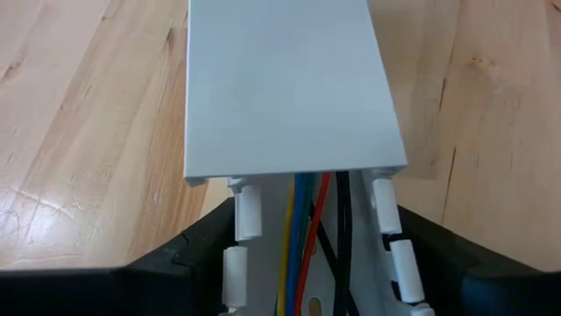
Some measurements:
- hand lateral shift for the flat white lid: 11 millimeters left
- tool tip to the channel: 39 millimeters
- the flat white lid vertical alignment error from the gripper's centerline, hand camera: 47 millimeters up
